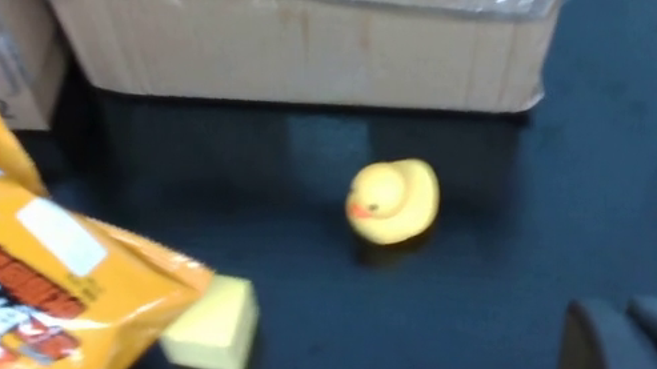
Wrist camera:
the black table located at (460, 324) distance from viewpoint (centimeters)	41
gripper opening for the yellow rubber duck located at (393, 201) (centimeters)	5
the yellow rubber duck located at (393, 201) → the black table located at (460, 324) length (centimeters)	7
